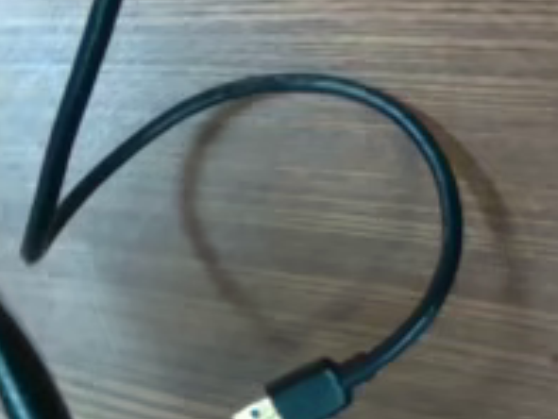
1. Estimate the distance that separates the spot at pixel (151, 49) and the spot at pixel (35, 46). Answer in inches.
1.9 inches
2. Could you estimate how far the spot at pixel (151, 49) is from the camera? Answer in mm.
316 millimeters
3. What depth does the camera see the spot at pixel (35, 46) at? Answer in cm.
33.0 centimeters
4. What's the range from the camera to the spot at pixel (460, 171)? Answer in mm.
285 millimeters
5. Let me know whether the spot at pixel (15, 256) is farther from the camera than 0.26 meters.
yes
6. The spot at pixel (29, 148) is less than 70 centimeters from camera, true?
yes
